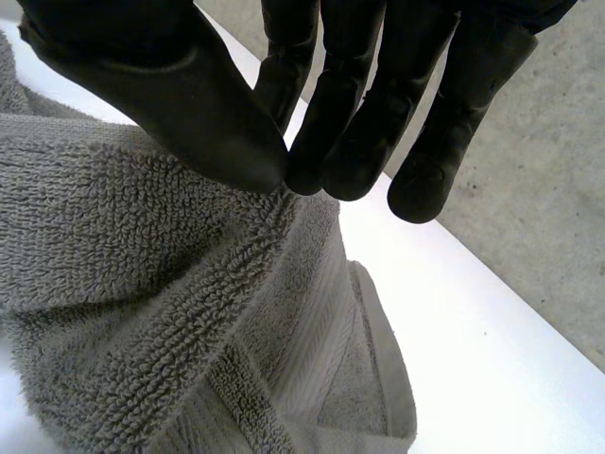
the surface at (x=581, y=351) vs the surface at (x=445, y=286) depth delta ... 0.09 metres
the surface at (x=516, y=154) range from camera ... 0.53 metres
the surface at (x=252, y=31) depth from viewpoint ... 0.72 metres
